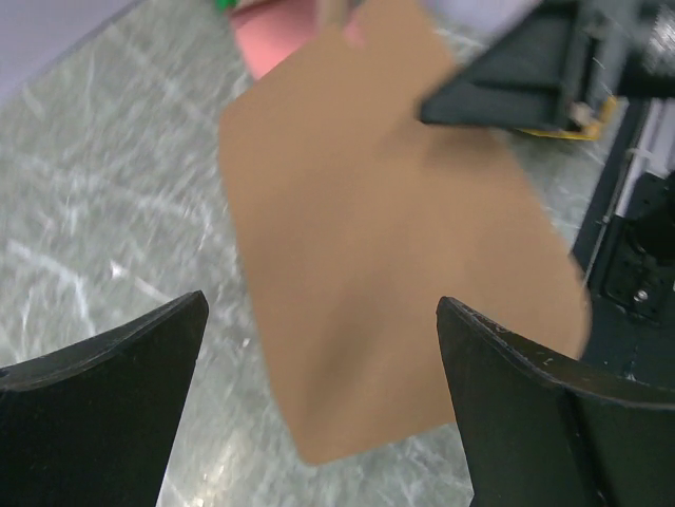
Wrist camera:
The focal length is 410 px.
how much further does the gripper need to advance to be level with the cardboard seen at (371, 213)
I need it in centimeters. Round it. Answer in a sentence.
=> The cardboard seen at (371, 213) lies ahead of the gripper tips, along the gripper axis, by 14 centimeters.
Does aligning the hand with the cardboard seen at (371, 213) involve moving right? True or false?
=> True
